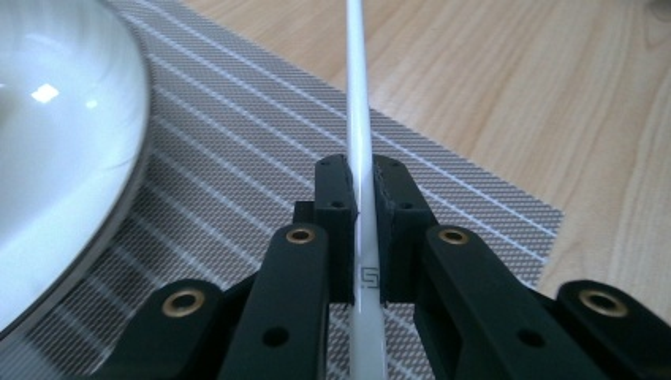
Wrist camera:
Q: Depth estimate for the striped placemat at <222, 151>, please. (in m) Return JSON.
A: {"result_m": 0.148}
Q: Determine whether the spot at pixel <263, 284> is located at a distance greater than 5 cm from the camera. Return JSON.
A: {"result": true}
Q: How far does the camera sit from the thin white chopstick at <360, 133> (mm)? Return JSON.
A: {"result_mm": 119}
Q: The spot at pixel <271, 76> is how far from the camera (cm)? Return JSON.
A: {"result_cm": 16.9}
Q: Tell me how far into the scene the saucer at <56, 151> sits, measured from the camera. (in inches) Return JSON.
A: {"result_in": 5.4}
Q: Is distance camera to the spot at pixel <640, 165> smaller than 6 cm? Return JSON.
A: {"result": false}
